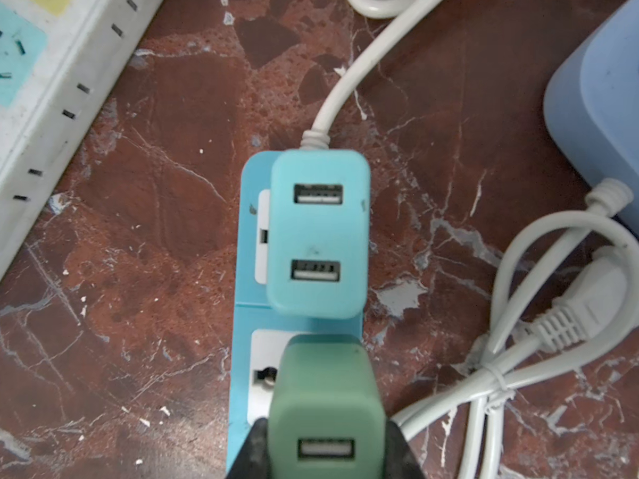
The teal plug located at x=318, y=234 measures one inch across.
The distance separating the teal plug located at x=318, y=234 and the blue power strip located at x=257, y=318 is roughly two inches.
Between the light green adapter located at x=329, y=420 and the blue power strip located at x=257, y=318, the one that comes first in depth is the light green adapter.
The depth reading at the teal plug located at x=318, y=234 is four inches.
